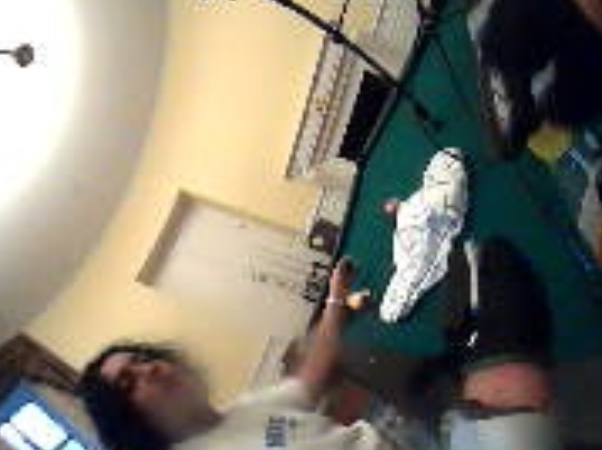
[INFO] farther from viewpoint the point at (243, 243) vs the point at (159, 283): point at (243, 243)
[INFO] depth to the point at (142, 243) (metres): 3.3
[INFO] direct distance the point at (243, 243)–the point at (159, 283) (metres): 1.3
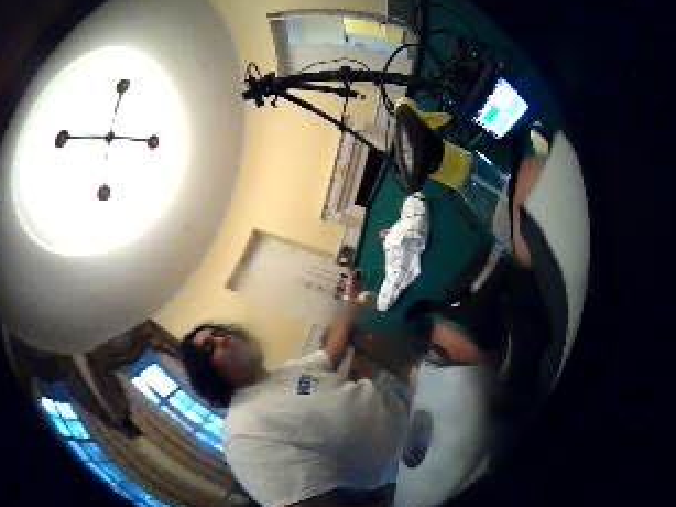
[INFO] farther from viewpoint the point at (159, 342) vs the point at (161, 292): point at (161, 292)
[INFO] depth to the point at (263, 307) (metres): 2.9
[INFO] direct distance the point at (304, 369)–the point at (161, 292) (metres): 3.5
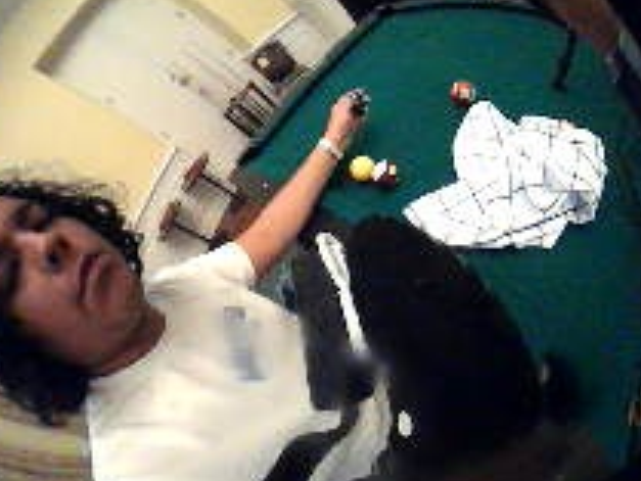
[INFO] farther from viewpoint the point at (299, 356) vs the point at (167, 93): point at (167, 93)
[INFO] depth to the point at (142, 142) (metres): 2.0
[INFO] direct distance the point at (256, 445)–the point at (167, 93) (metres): 3.0
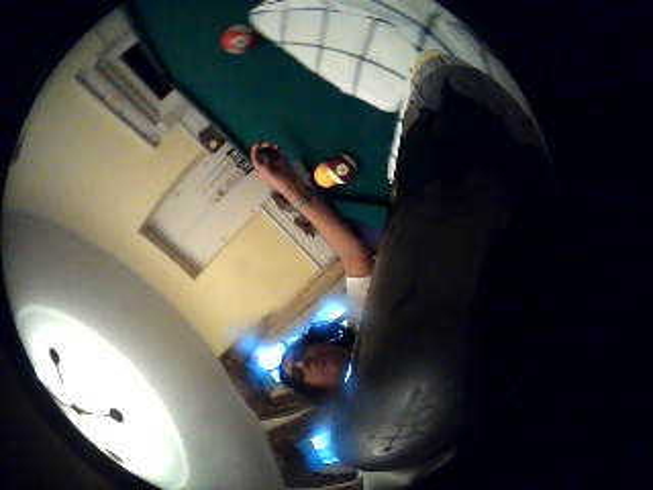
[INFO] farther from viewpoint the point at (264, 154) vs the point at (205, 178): point at (205, 178)
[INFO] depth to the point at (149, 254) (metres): 2.4
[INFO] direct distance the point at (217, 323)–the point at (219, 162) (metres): 3.0
